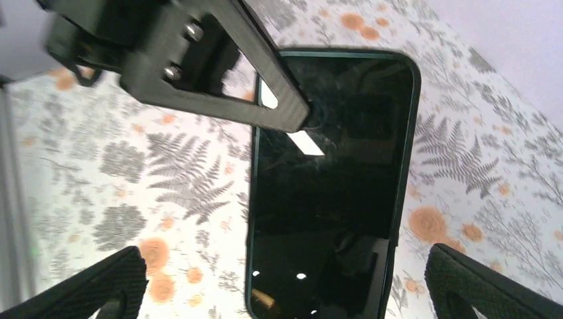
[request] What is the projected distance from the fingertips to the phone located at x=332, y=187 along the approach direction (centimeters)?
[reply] 4.7cm
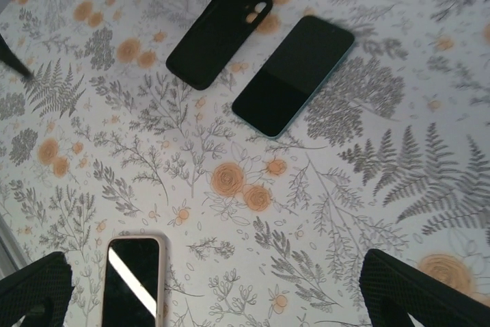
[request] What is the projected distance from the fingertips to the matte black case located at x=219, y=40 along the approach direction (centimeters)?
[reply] 34.2cm
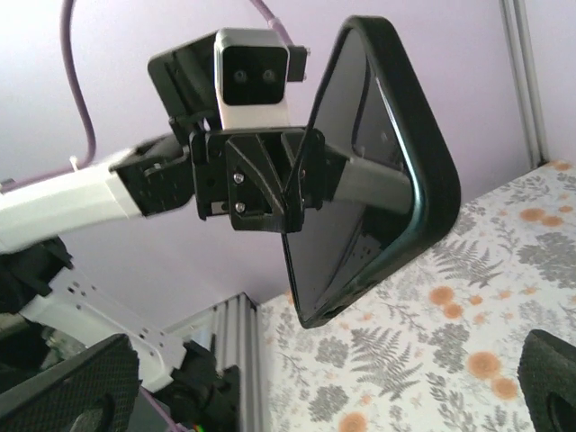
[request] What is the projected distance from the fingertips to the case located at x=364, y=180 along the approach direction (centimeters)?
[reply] 4.7cm
